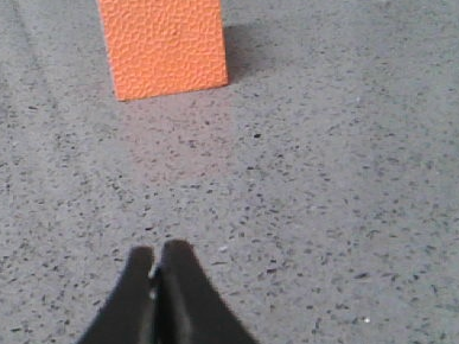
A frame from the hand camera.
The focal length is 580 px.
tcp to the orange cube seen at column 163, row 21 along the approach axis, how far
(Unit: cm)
19.2
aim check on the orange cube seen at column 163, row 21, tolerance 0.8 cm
Nope.
